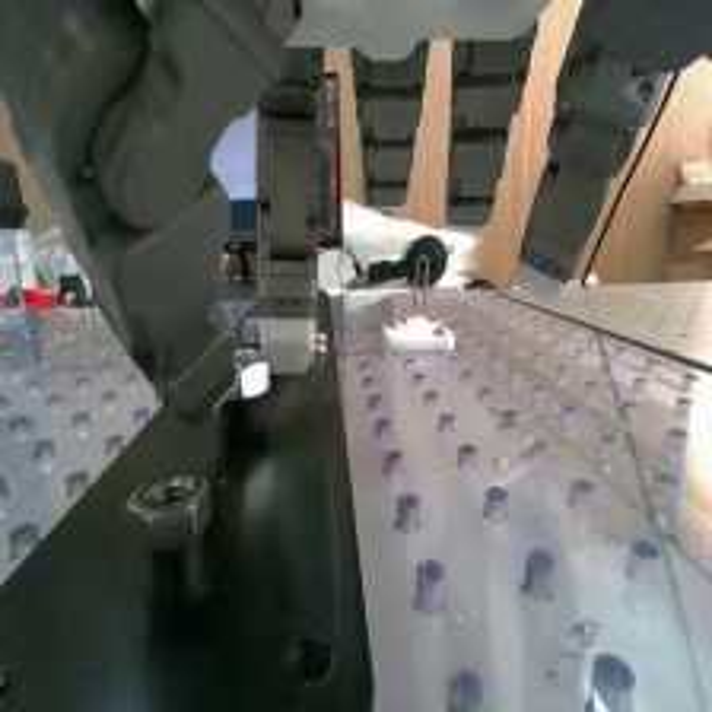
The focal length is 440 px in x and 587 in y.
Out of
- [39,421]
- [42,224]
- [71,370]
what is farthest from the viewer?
[42,224]

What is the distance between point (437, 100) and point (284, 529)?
2.77 m

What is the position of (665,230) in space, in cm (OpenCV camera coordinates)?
(190.2, -58.2, 269.0)

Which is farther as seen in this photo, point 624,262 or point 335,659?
point 624,262

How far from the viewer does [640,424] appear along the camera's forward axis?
0.516ft

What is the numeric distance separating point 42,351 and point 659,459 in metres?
0.34

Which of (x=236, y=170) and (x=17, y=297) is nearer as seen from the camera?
(x=17, y=297)

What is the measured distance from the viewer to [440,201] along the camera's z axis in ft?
8.64

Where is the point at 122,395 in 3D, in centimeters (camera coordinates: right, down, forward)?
(-11.2, 1.5, 20.4)

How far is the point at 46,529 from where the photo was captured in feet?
0.37

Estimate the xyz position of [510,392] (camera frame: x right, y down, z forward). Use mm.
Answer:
(66, 13, 191)

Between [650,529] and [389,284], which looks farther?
[389,284]

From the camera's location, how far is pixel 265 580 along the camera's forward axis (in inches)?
3.19

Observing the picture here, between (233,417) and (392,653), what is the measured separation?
8.2 cm

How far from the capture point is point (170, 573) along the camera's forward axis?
7.6 cm

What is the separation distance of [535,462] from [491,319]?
0.706 feet

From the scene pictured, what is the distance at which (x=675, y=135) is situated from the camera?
2.62 meters

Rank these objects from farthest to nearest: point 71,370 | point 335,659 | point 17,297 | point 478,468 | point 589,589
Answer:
point 17,297, point 71,370, point 478,468, point 589,589, point 335,659

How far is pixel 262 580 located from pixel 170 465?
2.16 inches

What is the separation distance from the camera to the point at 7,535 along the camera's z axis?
0.11 metres

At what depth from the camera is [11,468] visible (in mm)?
143

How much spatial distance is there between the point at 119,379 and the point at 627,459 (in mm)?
232

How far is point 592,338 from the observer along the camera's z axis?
0.900 feet
